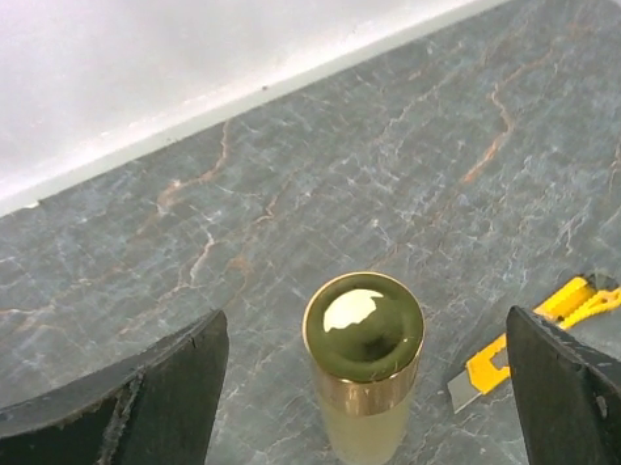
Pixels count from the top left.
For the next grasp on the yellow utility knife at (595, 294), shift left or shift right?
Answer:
right
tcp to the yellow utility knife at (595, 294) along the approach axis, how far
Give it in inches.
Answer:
5.0 in
